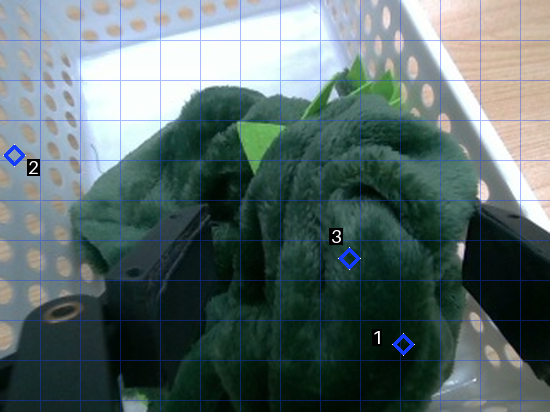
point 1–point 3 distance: 2.1cm
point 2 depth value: 15.1cm
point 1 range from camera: 7.8cm
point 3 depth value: 8.1cm
